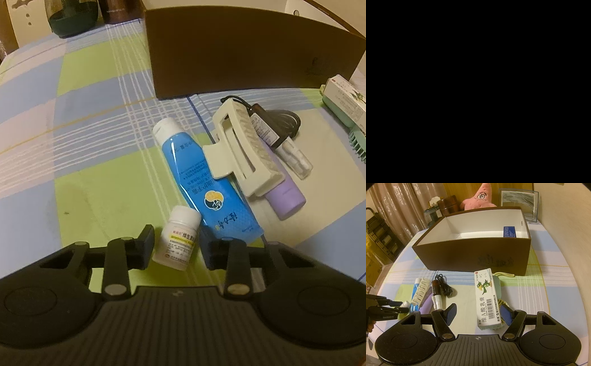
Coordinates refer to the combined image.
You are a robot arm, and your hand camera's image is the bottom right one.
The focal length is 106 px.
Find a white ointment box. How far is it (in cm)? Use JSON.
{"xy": [486, 298], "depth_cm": 19.2}
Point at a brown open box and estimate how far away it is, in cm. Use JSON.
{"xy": [471, 256], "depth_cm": 26.2}
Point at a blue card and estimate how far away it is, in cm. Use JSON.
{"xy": [508, 231], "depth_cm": 29.8}
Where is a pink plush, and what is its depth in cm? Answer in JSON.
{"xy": [480, 198], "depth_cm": 41.2}
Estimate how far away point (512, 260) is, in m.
0.24
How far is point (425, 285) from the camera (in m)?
0.28
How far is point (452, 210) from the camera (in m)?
0.47
